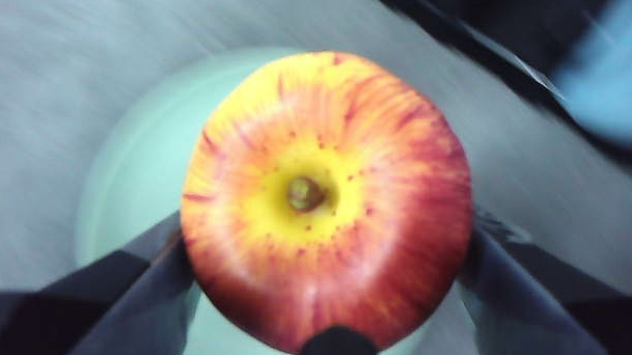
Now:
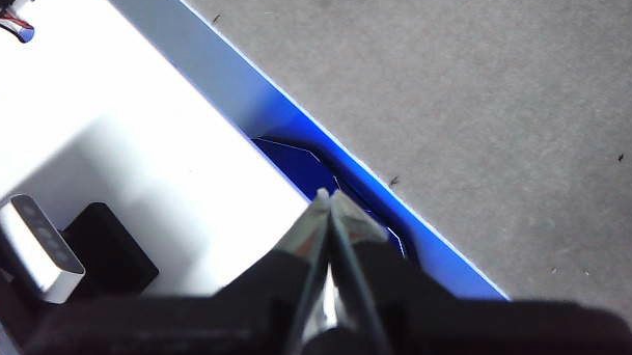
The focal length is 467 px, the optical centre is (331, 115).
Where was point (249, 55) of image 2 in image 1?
out of view
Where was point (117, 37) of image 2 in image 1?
out of view
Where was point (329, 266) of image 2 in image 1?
on the gripper
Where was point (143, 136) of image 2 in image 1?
out of view
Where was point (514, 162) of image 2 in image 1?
out of view
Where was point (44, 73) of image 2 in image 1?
out of view
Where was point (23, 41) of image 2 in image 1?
out of view
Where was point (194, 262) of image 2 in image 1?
out of view
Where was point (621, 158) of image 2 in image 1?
out of view
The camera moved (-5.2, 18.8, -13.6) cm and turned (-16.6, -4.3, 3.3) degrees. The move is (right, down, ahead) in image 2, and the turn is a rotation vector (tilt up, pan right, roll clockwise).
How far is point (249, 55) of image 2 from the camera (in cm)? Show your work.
In image 1: out of view, so can't triangulate
Estimated depth ≈ 42.0 cm
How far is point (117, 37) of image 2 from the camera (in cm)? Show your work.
In image 1: out of view, so can't triangulate
Estimated depth ≈ 45.0 cm
